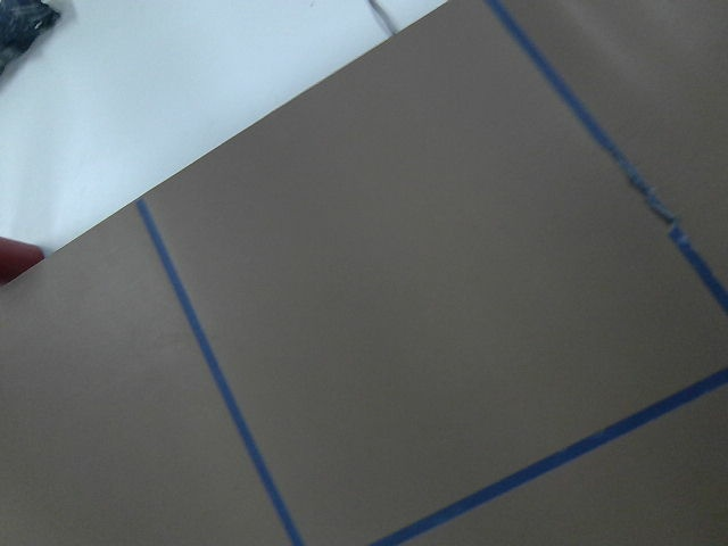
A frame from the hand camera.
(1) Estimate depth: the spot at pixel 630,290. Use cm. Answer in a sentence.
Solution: By my estimate, the spot at pixel 630,290 is 42.0 cm from the camera.
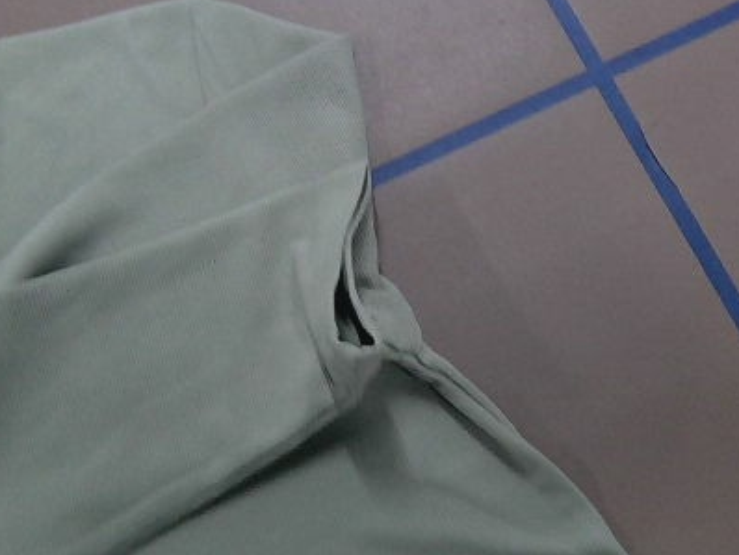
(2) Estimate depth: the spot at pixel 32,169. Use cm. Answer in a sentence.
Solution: By my estimate, the spot at pixel 32,169 is 46.7 cm from the camera.
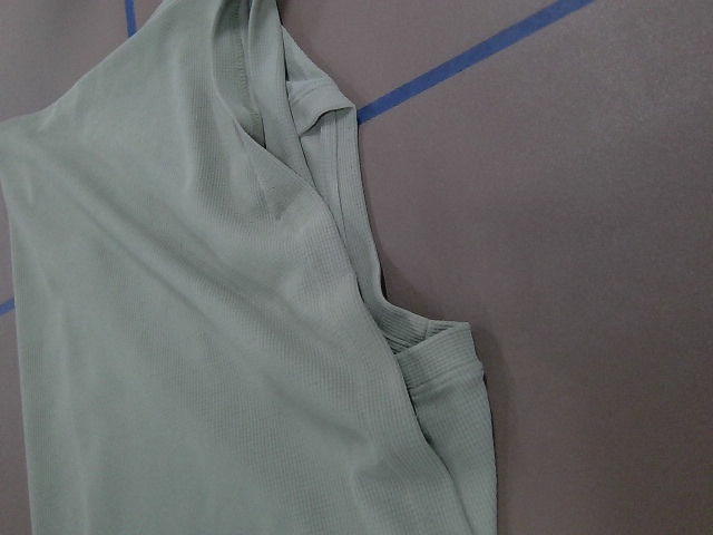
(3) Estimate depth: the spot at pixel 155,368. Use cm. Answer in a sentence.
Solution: By my estimate, the spot at pixel 155,368 is 34.0 cm from the camera.
